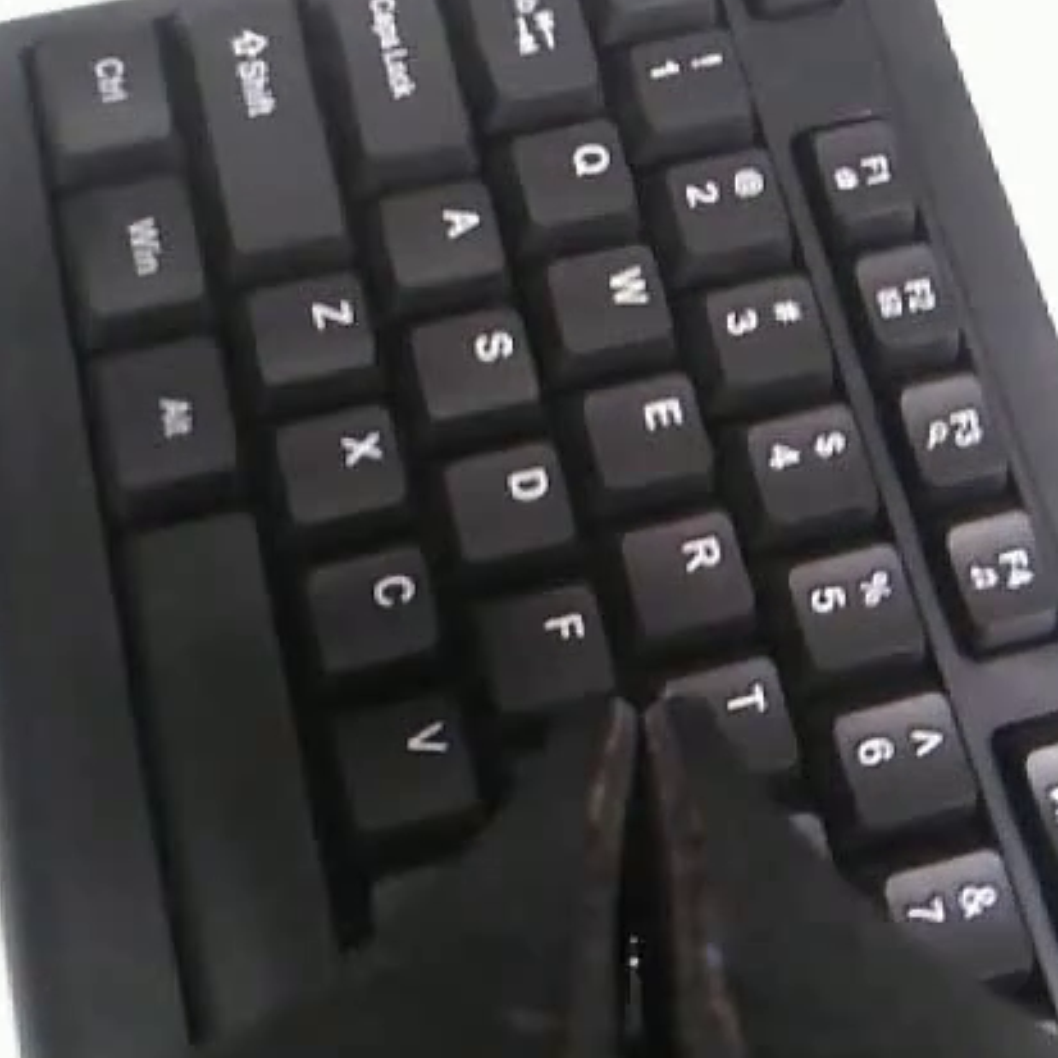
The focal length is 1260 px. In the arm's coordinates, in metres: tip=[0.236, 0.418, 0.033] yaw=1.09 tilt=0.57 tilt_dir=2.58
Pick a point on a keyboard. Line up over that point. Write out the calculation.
Keyboard: at (321, 324)
Going straight down, the gripper lands at: (619, 840)
Gap right in the image ≈ -0.039 m
Gap up in the image ≈ 0.063 m
Image right, in the arm's axes = (cos(yaw), sin(yaw)) = (cos(1.09), sin(1.09)) = (0.462, 0.887)
Image up, in the arm's axes = (-sin(yaw), cos(yaw)) = (-0.887, 0.462)
Move = gap right × image right + gap up × image up = -0.039 × (0.462, 0.887) + 0.063 × (-0.887, 0.462) = (-0.074, -0.005) m
Target = tip + move = (0.236, 0.418) + (-0.074, -0.005) = (0.162, 0.413) m
Distance to move = √((-0.074)² + (-0.005)²) = 0.074 m
Lined up before the move (within 0.02 m)? 0.074 ≥ 0.02, so no
